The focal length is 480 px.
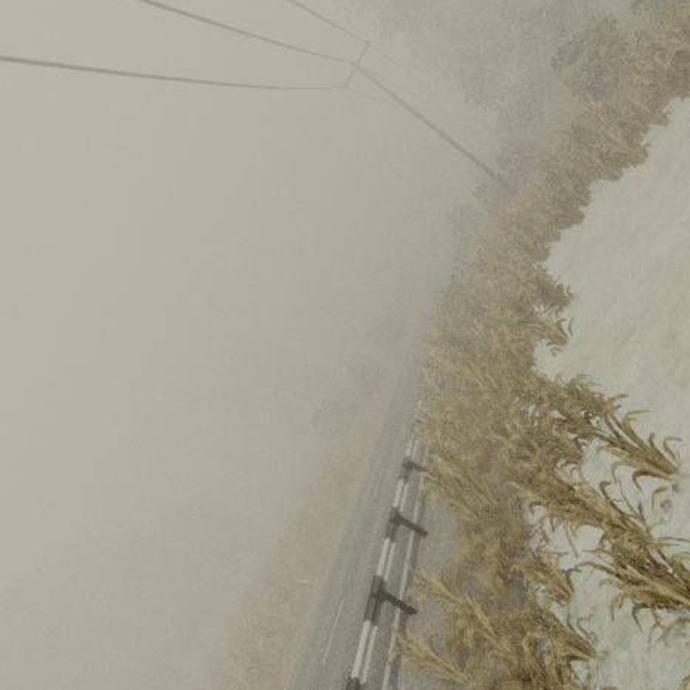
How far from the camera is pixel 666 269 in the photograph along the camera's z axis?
30.3 ft

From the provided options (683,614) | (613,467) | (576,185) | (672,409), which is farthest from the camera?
(576,185)

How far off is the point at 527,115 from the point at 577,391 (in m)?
28.8

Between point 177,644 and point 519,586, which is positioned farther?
point 177,644

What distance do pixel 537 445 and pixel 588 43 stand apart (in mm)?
17571

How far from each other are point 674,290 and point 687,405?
2.93m

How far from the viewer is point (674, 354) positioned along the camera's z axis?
762 centimetres

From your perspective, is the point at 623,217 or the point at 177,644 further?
the point at 177,644

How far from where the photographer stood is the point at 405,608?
374 inches

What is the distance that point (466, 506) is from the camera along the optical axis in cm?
850

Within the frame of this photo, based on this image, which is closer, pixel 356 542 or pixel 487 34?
pixel 356 542

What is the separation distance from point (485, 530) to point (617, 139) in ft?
34.3

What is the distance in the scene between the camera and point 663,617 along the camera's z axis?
5338 mm

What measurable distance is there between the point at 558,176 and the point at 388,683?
47.4ft

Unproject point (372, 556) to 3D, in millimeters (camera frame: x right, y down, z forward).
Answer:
(816, 5875, 13455)

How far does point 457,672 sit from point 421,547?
13.9 feet

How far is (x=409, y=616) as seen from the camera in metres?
9.63

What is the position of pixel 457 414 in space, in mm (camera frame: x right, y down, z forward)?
(2517, 1510, 10472)

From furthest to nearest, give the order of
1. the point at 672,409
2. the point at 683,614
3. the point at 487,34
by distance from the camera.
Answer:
1. the point at 487,34
2. the point at 672,409
3. the point at 683,614
